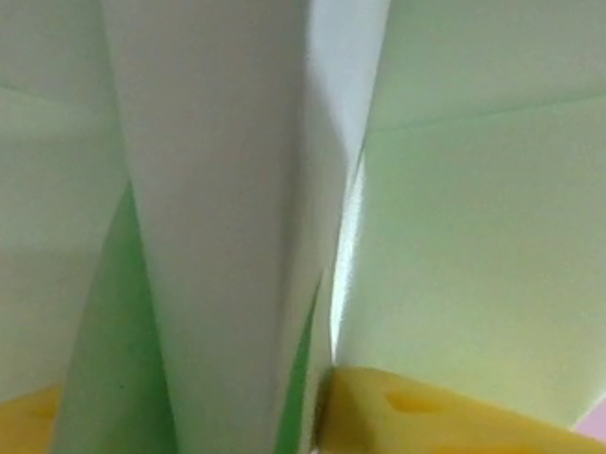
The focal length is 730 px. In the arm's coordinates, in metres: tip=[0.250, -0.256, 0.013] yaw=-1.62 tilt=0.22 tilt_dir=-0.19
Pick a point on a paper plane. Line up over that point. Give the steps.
Paper plane: at (221, 60)
Where the gripper would land: (233, 403)
Gap right in the picture ≈ -0.001 m
Gap up in the picture ≈ 0.044 m
Picture right, in the arm's axes = (cos(yaw), sin(yaw)) = (cos(-1.62), sin(-1.62)) = (-0.049, -0.999)
Picture up, in the arm's axes = (-sin(yaw), cos(yaw)) = (0.999, -0.049)
Move = gap right * picture right + gap up * picture up = -0.001 * (-0.049, -0.999) + 0.044 * (0.999, -0.049) = (0.044, -0.001) m
New position = tip + move = (0.250, -0.256) + (0.044, -0.001) = (0.294, -0.257) m
Distance to move = sqrt(0.044^2 + (-0.001)^2) = 0.044 m
Lined up before the move (within 0.02 m)? 0.044 >= 0.02, so no
